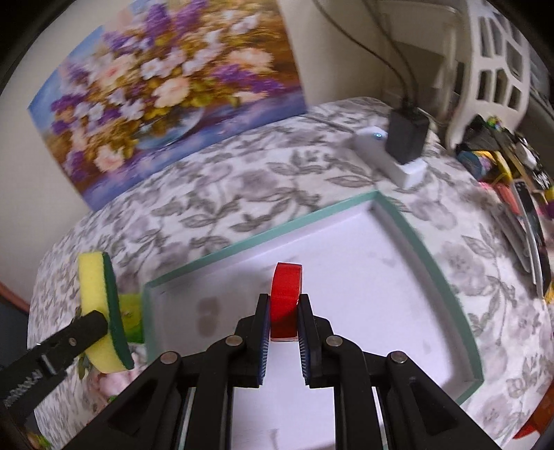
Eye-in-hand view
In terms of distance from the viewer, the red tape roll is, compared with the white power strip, closer.
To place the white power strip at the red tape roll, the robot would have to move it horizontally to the left in the image.
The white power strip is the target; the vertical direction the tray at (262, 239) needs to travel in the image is up.
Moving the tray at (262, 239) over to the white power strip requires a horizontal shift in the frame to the right.
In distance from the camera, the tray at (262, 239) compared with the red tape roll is farther.
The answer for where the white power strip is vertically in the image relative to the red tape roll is up.
